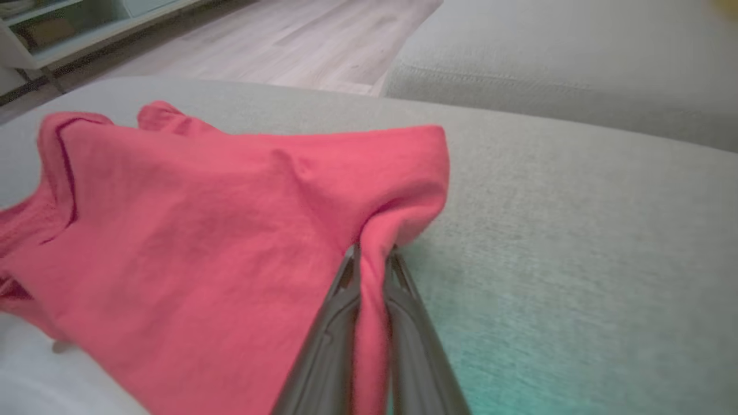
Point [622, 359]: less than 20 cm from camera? yes
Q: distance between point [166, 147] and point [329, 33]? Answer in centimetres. 173.1 cm
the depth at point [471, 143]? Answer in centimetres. 20.1 cm
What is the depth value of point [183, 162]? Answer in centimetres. 11.4 cm
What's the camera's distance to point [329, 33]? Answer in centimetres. 150.9 cm
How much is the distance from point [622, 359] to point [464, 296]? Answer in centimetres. 6.1 cm
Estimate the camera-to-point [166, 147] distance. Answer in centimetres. 11.9 cm
